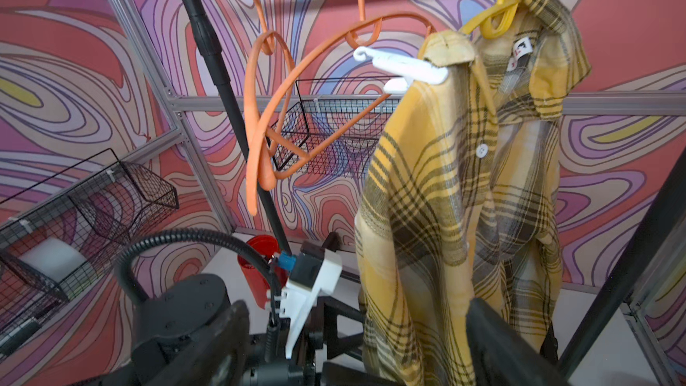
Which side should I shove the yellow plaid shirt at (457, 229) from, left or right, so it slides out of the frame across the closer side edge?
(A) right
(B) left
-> (B)
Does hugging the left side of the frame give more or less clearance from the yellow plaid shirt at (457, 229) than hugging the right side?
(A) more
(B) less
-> (A)
